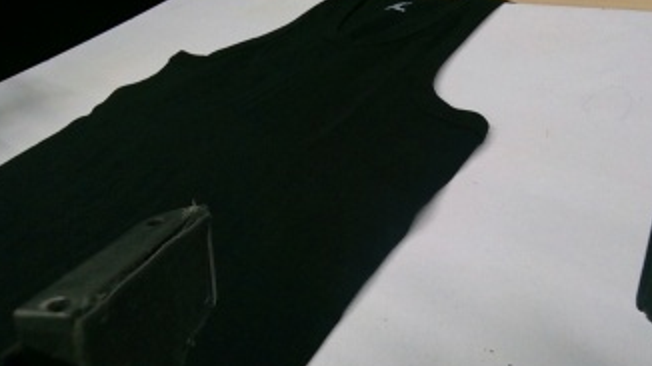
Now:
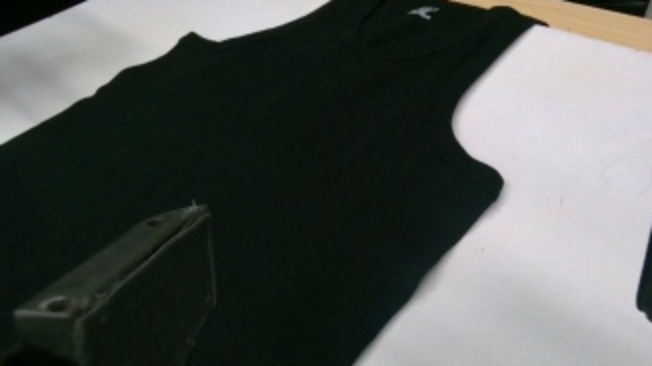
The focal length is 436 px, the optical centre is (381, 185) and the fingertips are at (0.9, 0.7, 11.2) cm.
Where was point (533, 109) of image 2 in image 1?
[510, 65]
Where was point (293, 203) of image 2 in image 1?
[285, 168]
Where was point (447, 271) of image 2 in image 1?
[442, 205]
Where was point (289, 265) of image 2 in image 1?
[284, 219]
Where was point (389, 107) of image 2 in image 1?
[372, 81]
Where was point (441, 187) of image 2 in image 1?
[428, 136]
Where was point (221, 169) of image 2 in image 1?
[214, 152]
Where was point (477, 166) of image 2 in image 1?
[461, 114]
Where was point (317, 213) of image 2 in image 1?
[309, 173]
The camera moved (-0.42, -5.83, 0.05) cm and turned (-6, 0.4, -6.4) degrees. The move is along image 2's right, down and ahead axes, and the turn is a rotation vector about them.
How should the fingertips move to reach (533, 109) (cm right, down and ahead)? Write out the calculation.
Same point in image 1: (510, 65)
Lens distortion: small
Corrected for the turn = (510, 65) rotated by (6, -0.4, 6.4) degrees = (527, 30)
Shift in y = 30 - 109 = -79 px
Pixels from centre = 30 - 185 = -155 px
Depth = (focal length × move down - pixels from centre × move ahead) / shift = (436 × (-5.83) - (-155) × 0.05) / (-79) = (-2541.88 - (-7.75)) / (-79) = -2534.13 / (-79) = 32.1 cm
Right of the camera = (x - centre x) × depth / focal length = (533 - 381) × 32.1 / 436 = 11.2 cm
Down from the camera = (y - centre y) × depth / focal length = (109 - 185) × 32.1 / 436 = -5.6 cm
Offset = (right, down, depth) - fingertips = (11.2, -5.6, 32.1) - (0.9, 0.7, 11.2) = (10.3, -6.3, 20.9) cm
Would closing now pinch that exact spot? no
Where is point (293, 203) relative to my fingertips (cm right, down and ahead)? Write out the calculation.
Same point in image 1: (285, 168)
Lens distortion: small
Corrected for the turn = (285, 168) rotated by (6, -0.4, 6.4) degrees = (286, 111)
Shift in y = 111 - 203 = -92 px
Pixels from centre = 111 - 185 = -74 px
Depth = (focal length × move down - pixels from centre × move ahead) / shift = (436 × (-5.83) - (-74) × 0.05) / (-92) = (-2541.88 - (-3.7)) / (-92) = -2538.18 / (-92) = 27.6 cm
Right of the camera = (x - centre x) × depth / focal length = (293 - 381) × 27.6 / 436 = -5.6 cm
Down from the camera = (y - centre y) × depth / focal length = (203 - 185) × 27.6 / 436 = 1.1 cm
Offset = (right, down, depth) - fingertips = (-5.6, 1.1, 27.6) - (0.9, 0.7, 11.2) = (-6.5, 0.4, 16.4) cm
Would closing now pinch that exact spot? no
